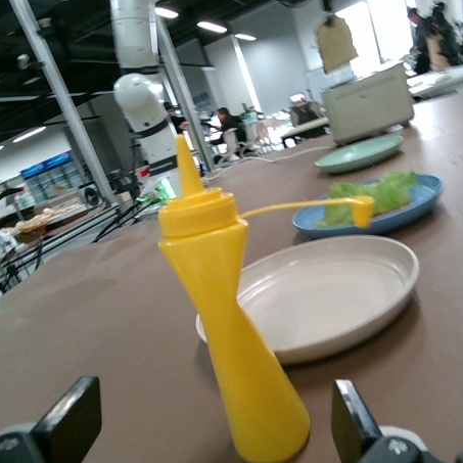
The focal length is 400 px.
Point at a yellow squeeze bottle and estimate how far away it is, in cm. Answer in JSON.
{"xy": [224, 324], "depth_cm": 18.6}
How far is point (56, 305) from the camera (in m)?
0.65
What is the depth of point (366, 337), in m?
0.27
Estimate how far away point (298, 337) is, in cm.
30.9
